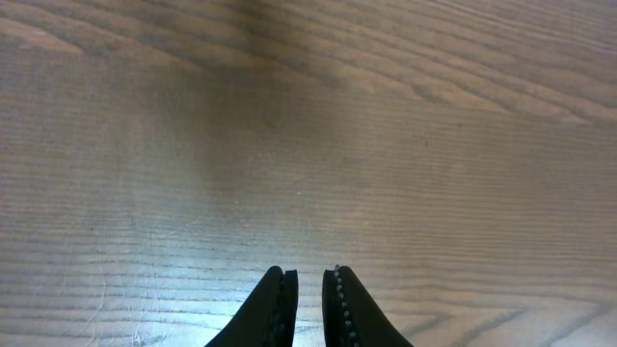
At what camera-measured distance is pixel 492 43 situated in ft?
0.934

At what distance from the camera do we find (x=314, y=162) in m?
0.237

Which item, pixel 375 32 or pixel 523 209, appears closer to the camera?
pixel 375 32

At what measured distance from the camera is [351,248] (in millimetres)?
242

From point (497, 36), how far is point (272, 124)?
0.228 metres

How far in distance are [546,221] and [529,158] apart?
62 mm

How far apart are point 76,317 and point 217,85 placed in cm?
17.4

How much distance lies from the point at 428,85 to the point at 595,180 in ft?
0.689

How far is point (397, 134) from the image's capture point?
0.256 meters

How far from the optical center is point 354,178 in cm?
24.5

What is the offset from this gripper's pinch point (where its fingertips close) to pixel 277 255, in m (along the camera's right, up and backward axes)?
(-0.024, -0.026, -0.132)

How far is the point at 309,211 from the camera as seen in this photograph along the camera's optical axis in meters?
0.235

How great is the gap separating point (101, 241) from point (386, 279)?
0.670 ft

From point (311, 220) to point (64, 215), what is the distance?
16.0 cm

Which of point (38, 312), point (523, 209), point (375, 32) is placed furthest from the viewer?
point (523, 209)

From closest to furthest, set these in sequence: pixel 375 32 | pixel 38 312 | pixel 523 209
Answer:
1. pixel 38 312
2. pixel 375 32
3. pixel 523 209

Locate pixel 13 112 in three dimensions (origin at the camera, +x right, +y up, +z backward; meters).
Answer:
(-0.180, 0.037, -0.188)

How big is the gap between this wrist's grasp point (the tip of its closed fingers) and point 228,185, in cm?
13.9

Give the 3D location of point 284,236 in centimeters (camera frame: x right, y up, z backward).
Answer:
(-1.9, -4.6, -22.9)

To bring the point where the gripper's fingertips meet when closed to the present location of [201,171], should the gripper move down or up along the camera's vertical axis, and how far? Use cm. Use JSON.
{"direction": "up", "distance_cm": 3.6}

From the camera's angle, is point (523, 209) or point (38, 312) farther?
point (523, 209)

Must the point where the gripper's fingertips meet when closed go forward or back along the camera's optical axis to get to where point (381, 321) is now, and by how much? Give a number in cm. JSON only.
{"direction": "back", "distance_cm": 3.2}

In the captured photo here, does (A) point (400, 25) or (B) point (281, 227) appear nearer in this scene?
(B) point (281, 227)

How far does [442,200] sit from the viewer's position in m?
0.266

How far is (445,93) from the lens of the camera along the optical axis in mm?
269

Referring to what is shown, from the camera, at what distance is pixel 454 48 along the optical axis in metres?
0.274

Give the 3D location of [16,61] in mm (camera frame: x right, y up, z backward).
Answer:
(-179, 69, -189)
